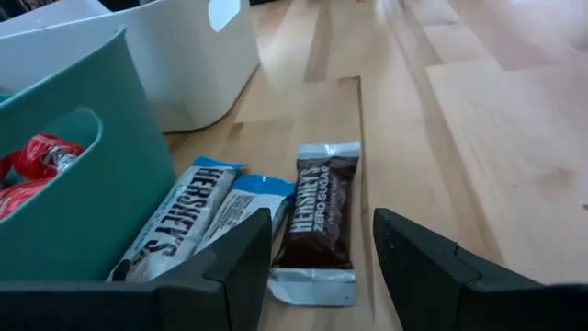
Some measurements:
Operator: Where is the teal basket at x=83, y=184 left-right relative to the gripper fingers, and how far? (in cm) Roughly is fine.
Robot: 9 cm left.
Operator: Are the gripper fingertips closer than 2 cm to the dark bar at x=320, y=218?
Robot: Yes.
